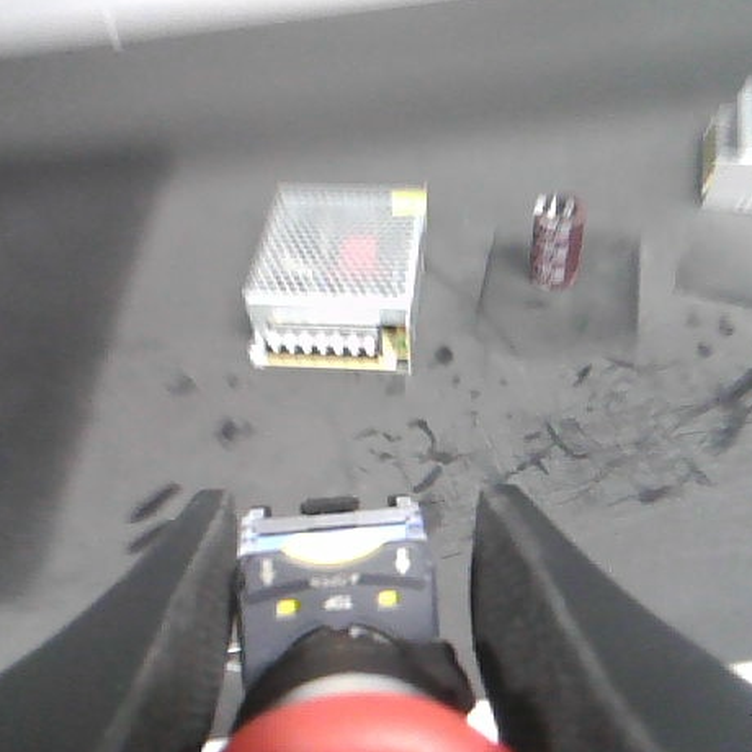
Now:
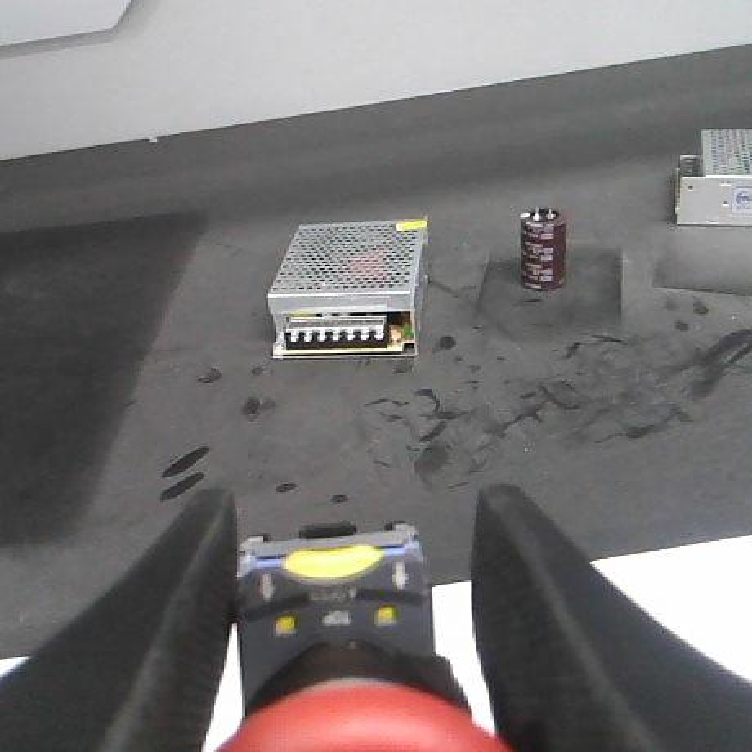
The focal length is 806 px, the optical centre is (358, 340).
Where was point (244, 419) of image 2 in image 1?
[219, 448]
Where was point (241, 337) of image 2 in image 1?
[215, 334]
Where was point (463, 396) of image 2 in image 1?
[461, 432]
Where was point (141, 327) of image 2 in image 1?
[104, 312]
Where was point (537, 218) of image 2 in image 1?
[552, 213]
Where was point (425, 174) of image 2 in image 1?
[424, 114]
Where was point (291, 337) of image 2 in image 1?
[273, 347]
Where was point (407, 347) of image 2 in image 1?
[401, 364]
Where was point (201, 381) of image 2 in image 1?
[171, 392]
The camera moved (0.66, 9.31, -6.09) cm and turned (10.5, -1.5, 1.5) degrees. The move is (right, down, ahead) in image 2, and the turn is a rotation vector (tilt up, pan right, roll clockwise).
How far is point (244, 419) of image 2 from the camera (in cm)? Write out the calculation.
In image 1: (219, 448)
Lens distortion: small
Corrected for the turn = (219, 448) rotated by (-10.5, 1.5, -1.5) degrees = (240, 607)
Shift in y = 607 - 419 = 188 px
Pixels from centre = 607 - 340 = 267 px
Depth = (focal length × move down - pixels from centre × move ahead) / shift = (806 × 9.31 - 267 × (-6.09)) / 188 = (7503.86 - (-1626.03)) / 188 = 9129.89 / 188 = 48.6 cm
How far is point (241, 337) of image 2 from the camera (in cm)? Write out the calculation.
In image 1: (215, 334)
Lens distortion: small
Corrected for the turn = (215, 334) rotated by (-10.5, 1.5, -1.5) degrees = (236, 486)
Shift in y = 486 - 337 = 149 px
Pixels from centre = 486 - 340 = 146 px
Depth = (focal length × move down - pixels from centre × move ahead) / shift = (806 × 9.31 - 146 × (-6.09)) / 149 = (7503.86 - (-889.14)) / 149 = 8393 / 149 = 56.3 cm
